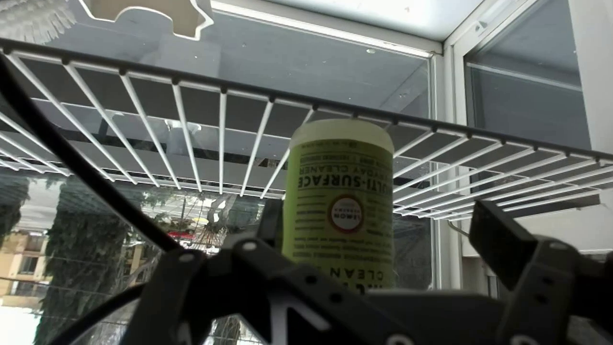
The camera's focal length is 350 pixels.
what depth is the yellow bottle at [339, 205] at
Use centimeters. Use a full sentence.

Relative to the camera, the yellow bottle at [339, 205] sits at a depth of 19.0 centimetres.

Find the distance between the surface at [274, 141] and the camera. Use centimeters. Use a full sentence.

The surface at [274, 141] appears at a camera distance of 25.8 centimetres.

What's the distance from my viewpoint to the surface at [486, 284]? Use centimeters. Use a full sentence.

The camera sees the surface at [486, 284] at a depth of 51.1 centimetres.

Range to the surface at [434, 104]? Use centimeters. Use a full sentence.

In this image, the depth of the surface at [434, 104] is roughly 62.7 centimetres.

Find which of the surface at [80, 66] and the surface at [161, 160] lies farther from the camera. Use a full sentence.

Seen from the camera, of the surface at [80, 66] and the surface at [161, 160] the further one is the surface at [161, 160].

